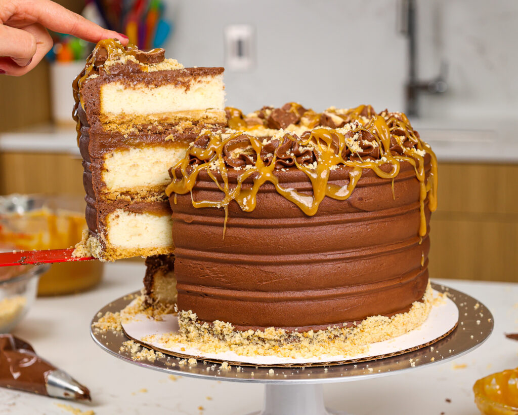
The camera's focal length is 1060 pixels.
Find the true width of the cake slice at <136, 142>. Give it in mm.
Measured across, the cake slice at <136, 142> comes to 116 mm.
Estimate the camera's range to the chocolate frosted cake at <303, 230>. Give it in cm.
The chocolate frosted cake at <303, 230> has a depth from the camera of 75.8 cm.
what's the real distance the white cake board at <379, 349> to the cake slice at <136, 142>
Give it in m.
In the real scene, the white cake board at <379, 349> and the cake slice at <136, 142> are separated by 0.245 m, point to point.
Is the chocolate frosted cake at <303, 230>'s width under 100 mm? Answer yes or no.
no
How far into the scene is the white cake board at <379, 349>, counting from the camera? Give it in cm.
The white cake board at <379, 349> lies at roughly 76.6 cm from the camera.
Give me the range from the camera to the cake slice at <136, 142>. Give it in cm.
Seen from the camera, the cake slice at <136, 142> lies at a depth of 82.5 cm.
